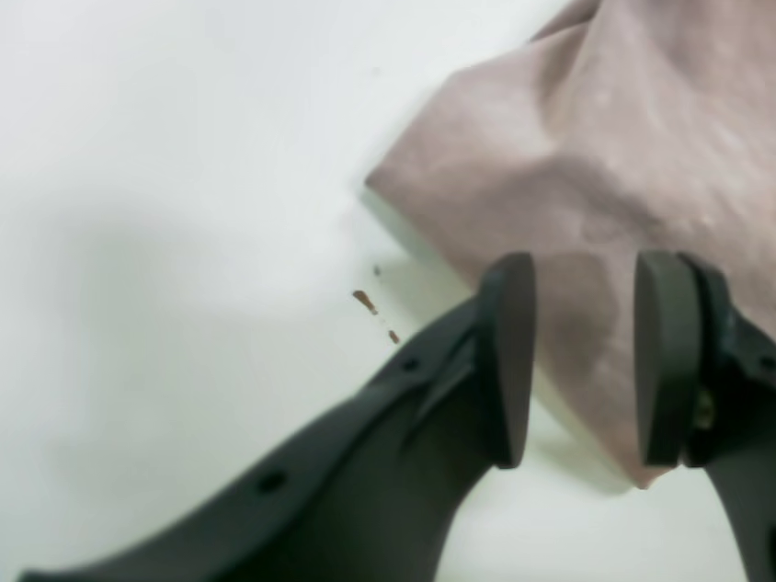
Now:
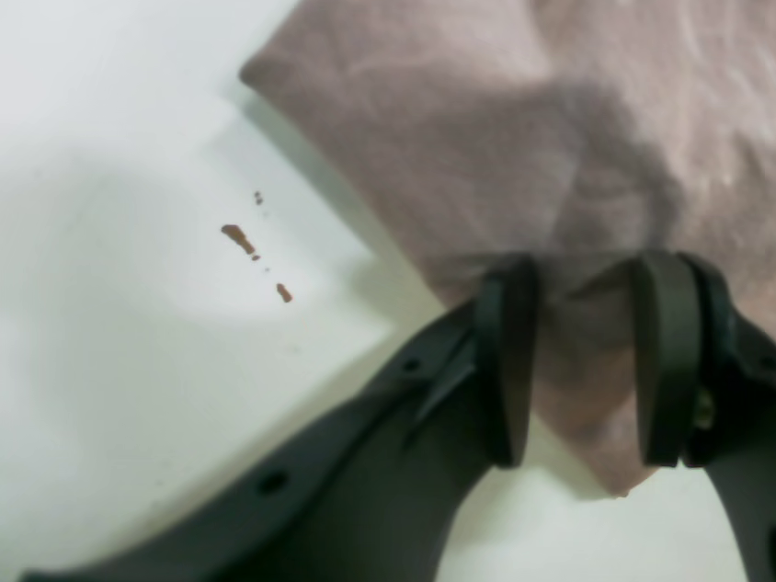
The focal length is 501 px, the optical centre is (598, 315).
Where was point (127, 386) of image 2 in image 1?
[287, 408]
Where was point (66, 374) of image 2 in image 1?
[247, 400]
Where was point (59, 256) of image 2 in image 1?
[244, 318]
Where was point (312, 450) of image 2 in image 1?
on the gripper
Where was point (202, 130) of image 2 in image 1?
[339, 225]
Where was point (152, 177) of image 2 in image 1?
[306, 260]
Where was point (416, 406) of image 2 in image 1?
on the gripper
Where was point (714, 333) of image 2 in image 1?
on the gripper
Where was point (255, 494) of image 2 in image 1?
on the gripper
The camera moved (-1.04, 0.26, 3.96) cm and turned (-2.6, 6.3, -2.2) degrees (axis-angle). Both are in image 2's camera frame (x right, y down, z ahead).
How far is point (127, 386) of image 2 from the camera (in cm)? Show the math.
In image 1: (287, 408)
Lens distortion: too large to triangulate
Depth ≈ 12.7 cm
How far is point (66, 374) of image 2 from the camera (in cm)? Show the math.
In image 1: (247, 400)
Lens distortion: too large to triangulate
Depth ≈ 12.4 cm
